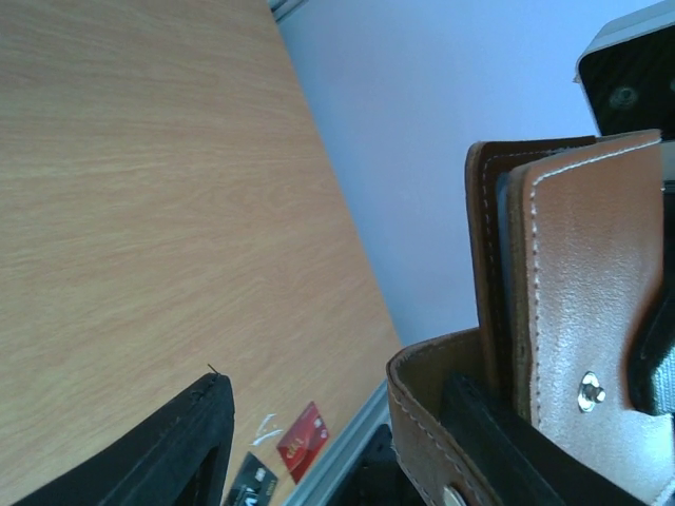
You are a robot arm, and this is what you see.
1. What left/right and up/down correction puts the red card at (x=301, y=443) dead ahead of the jaws, in inches?
1.7 to the left, then 13.7 down
2. Compute the lateral displacement of the black card at (x=254, y=485) from the center of the fingertips. In inches, please.
3.4 to the left
3. How far forward of the tool tip is the red card at (x=301, y=443), along the tool axis, in inches?
10.5
4. Does pointing the jaws straight at the black card at (x=254, y=485) require an upward or a downward shift in the gripper camera image?
down
